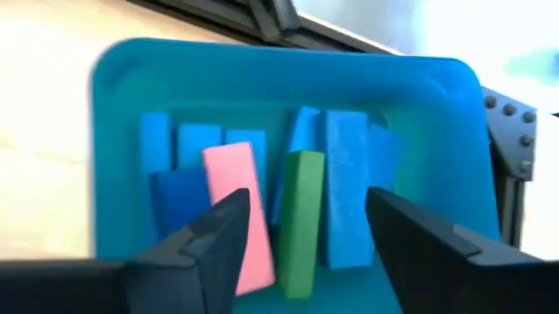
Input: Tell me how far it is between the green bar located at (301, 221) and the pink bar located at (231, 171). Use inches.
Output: Around 1.8 inches.
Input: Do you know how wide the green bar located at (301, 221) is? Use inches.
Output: Around 0.8 inches.
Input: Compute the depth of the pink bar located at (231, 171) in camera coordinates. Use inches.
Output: Around 5.8 inches.
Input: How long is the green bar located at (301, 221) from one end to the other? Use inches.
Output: Around 2.9 inches.
